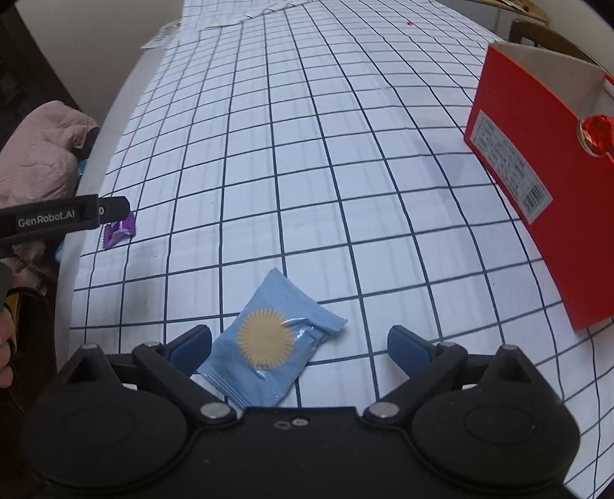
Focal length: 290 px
**Looking at the picture, would you say the red box at (x=537, y=161) is left or right of the light blue biscuit packet at (x=271, y=342)?
(a) right (b) left**
a

**In the photo, compared with the red box at (x=537, y=161), is the light blue biscuit packet at (x=271, y=342) down or up?
(a) up (b) down**
b

**Is the 0.12m finger gap too small to fit the light blue biscuit packet at (x=271, y=342)?
(a) No (b) Yes**
a

